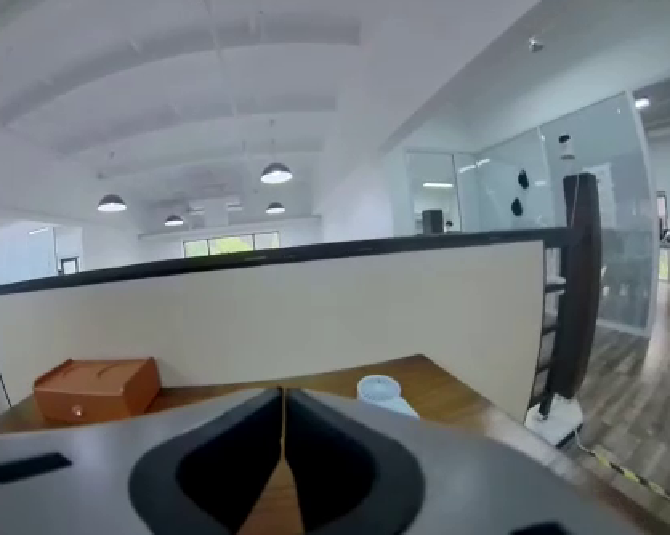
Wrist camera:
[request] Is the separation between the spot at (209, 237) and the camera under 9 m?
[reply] Yep.
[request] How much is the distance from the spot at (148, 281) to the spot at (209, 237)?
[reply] 5.20 m.
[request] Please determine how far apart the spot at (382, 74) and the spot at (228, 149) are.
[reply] 3.29 m.
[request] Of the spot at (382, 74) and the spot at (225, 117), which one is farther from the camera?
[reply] The spot at (225, 117).
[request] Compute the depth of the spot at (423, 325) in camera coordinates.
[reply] 0.58 m.
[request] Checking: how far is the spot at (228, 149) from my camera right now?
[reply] 4.26 m.
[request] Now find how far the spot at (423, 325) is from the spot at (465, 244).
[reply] 0.24 m.
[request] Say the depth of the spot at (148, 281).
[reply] 0.41 m.
